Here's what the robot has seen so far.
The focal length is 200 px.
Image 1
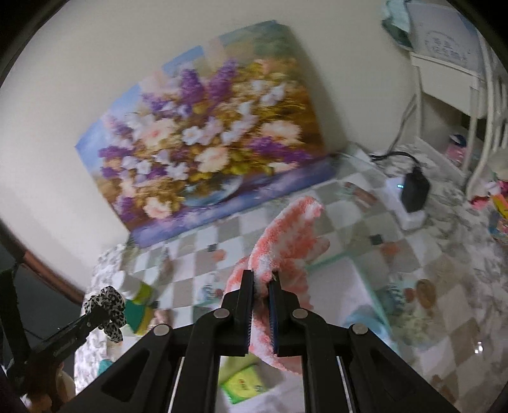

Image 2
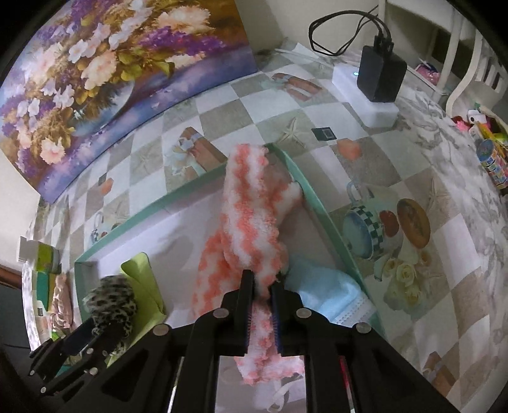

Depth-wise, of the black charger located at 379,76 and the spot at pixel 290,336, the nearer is the spot at pixel 290,336.
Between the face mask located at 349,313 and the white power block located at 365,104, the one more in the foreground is the face mask.
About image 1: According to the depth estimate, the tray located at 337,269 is 304 mm from the camera.
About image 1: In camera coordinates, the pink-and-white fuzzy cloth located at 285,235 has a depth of 135 mm.
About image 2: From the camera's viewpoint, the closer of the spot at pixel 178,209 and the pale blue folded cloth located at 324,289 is the pale blue folded cloth located at 324,289.
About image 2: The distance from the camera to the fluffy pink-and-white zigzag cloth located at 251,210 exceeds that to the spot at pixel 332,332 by 65 mm.
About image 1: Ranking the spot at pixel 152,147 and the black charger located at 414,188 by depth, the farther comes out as the spot at pixel 152,147.
